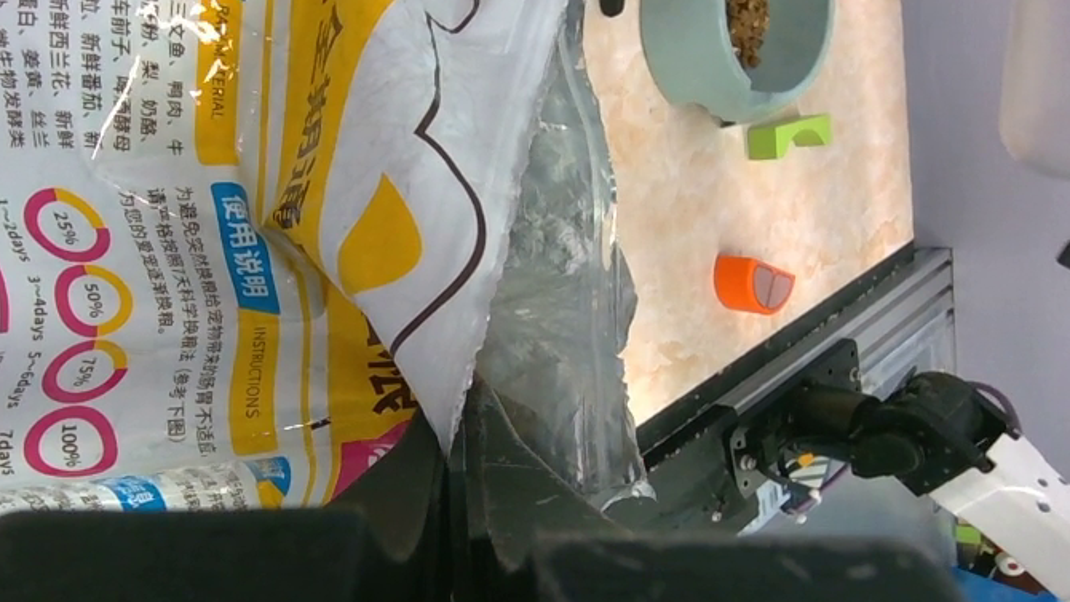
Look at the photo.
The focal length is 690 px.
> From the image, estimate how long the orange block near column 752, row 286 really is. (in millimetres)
64 millimetres.
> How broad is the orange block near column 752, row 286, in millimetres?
42 millimetres.
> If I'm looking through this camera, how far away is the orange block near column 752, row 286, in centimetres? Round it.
53 centimetres.
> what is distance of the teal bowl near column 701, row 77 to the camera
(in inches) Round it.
18 inches.
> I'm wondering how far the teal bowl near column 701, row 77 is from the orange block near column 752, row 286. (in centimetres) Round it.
17 centimetres.
